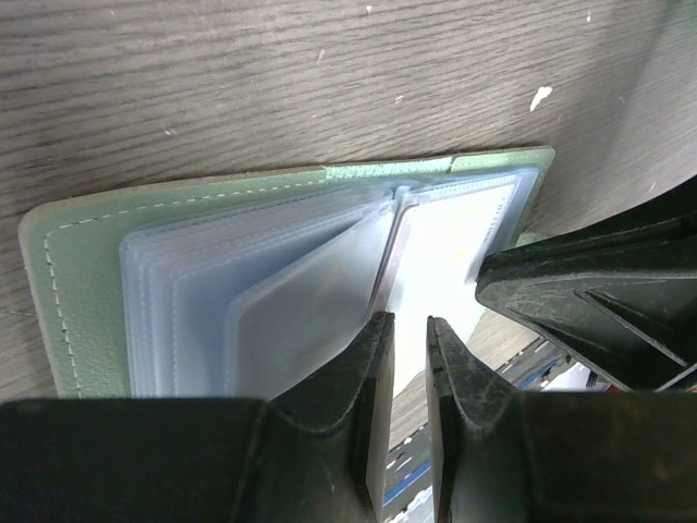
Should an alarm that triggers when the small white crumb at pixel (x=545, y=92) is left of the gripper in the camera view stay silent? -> Yes.
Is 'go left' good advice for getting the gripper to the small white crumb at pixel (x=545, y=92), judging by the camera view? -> No.
